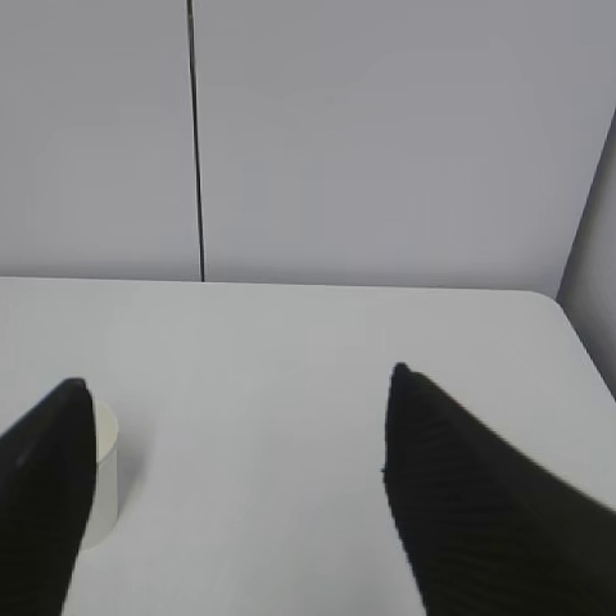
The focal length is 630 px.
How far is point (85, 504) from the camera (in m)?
0.112
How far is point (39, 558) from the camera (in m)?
0.091
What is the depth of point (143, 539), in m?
0.441
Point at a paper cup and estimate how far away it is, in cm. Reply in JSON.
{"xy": [104, 507], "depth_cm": 42.7}
